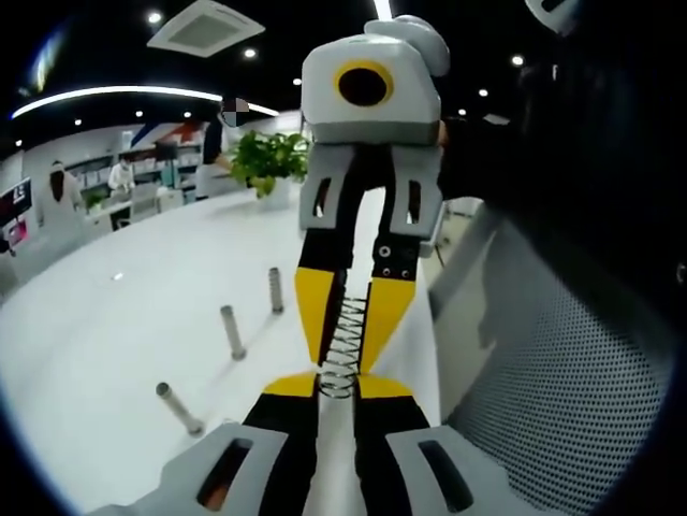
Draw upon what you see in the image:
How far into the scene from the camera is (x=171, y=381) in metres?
0.153

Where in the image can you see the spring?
(339, 354)

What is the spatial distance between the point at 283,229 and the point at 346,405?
0.528 m

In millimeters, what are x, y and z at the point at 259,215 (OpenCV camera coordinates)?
(-296, -183, 768)

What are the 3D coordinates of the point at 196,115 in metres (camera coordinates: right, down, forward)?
(-3.111, -3.243, 3.350)

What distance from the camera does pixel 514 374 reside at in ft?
0.420

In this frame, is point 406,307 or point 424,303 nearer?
point 406,307

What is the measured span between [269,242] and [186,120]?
16.752 feet

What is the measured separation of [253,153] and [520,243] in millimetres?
843

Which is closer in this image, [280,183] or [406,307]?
[406,307]

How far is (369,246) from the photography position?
0.508 meters

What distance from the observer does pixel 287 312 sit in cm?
27.8

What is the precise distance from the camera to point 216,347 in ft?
0.677

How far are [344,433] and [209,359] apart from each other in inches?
5.86

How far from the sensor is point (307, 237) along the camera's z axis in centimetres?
12.0

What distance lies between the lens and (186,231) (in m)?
0.599

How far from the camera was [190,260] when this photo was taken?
0.402m

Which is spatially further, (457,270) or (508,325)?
(457,270)
